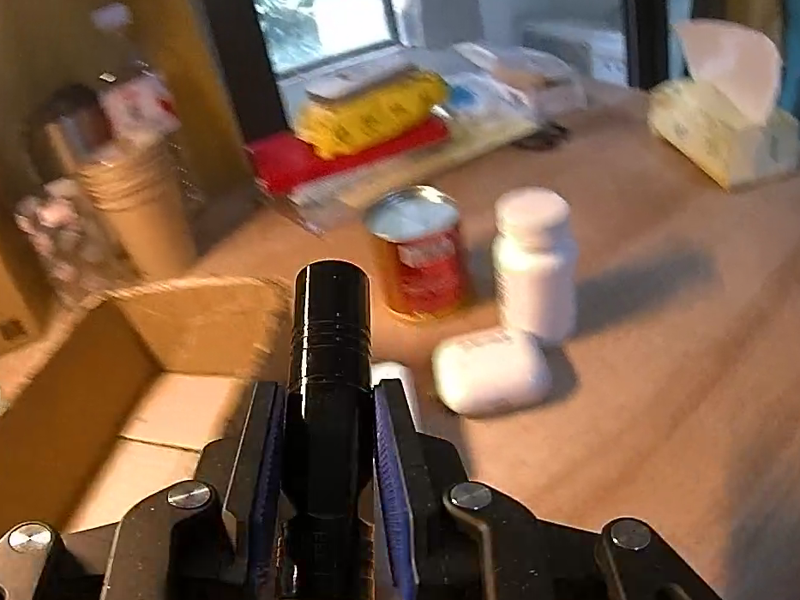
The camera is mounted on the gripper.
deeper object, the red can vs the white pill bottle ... the red can
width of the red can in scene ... 5.1 centimetres
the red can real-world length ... 7.9 centimetres
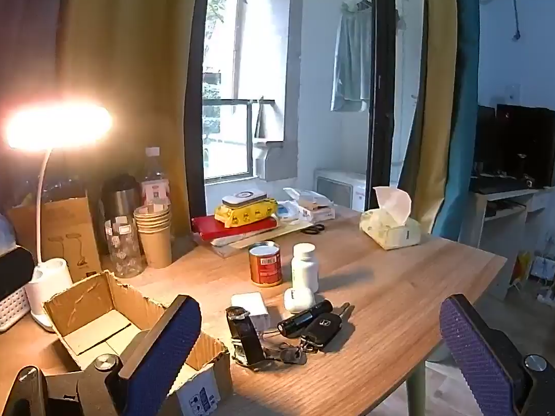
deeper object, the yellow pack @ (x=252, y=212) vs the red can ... the yellow pack
